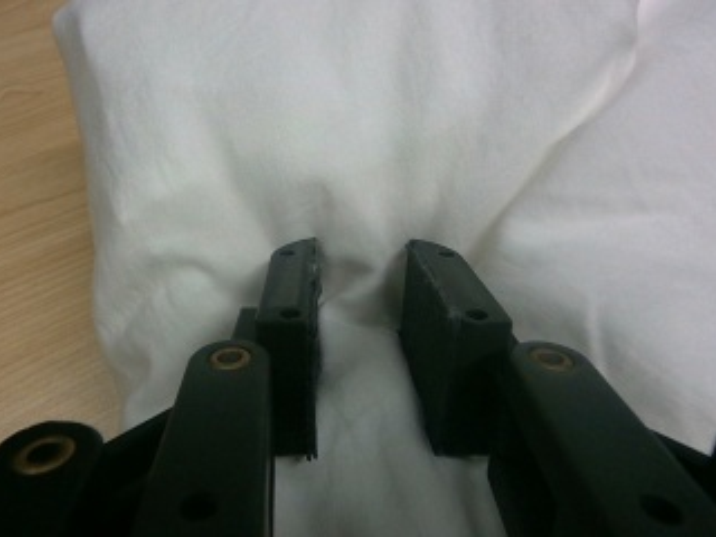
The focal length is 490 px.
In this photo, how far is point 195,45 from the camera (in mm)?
111

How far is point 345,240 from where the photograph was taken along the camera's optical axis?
119 mm

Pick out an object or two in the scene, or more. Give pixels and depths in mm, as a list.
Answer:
- cloth (347, 124): 118 mm

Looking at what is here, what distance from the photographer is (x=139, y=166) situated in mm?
103

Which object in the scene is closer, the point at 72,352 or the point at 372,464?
the point at 372,464

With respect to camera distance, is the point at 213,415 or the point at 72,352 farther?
the point at 72,352

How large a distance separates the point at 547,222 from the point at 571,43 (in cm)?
5.4

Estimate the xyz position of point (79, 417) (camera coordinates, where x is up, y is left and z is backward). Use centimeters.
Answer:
(-4.1, 7.7, -12.8)

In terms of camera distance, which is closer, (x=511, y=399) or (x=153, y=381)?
(x=511, y=399)

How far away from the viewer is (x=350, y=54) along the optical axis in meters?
0.122

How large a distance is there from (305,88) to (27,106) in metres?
0.150

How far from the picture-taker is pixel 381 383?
0.337 ft

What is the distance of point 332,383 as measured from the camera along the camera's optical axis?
0.105 meters

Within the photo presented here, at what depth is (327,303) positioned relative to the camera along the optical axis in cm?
12.3

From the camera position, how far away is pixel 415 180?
122 mm

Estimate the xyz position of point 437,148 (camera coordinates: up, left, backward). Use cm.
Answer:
(3.0, -2.0, -12.4)

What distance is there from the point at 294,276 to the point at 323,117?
4.6cm

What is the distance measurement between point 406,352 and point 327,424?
24mm
